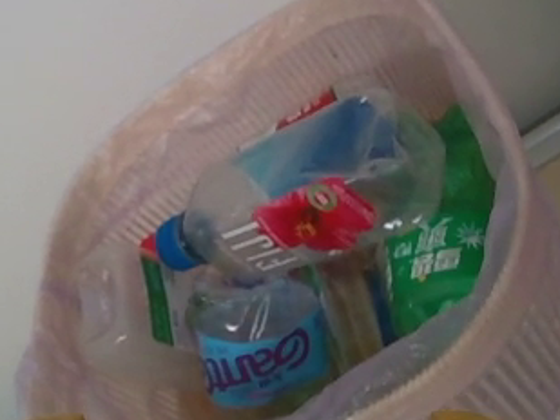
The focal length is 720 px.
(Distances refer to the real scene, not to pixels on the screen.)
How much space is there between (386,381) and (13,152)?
47.2cm

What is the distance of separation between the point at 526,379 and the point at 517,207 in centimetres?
6.6

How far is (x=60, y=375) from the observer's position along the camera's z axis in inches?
13.83

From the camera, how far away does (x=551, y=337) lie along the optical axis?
10.16 inches

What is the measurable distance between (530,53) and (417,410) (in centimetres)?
49.5

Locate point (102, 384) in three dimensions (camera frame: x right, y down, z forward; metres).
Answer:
(-0.091, 0.089, 0.364)

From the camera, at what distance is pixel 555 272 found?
253mm

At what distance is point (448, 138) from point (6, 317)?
1.827 feet

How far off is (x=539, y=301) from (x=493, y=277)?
0.032 m

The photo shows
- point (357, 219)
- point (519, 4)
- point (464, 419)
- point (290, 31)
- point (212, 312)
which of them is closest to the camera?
point (464, 419)

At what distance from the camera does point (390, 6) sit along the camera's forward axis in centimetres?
35.4

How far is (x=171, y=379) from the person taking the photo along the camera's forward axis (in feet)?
1.241

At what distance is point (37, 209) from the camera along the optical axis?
0.649 meters

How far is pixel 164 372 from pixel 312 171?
145 mm

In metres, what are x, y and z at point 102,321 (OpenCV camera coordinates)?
(-0.090, 0.056, 0.361)

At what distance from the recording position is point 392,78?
14.75 inches

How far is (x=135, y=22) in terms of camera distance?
546 mm

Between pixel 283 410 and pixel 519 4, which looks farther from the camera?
pixel 519 4

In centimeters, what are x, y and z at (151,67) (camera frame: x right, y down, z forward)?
(-10.5, -11.6, 57.6)

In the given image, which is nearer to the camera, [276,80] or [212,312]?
[212,312]

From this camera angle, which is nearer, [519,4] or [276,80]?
[276,80]

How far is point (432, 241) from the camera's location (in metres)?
0.308

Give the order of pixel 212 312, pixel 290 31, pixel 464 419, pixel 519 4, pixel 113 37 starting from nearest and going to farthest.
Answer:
pixel 464 419 → pixel 212 312 → pixel 290 31 → pixel 113 37 → pixel 519 4
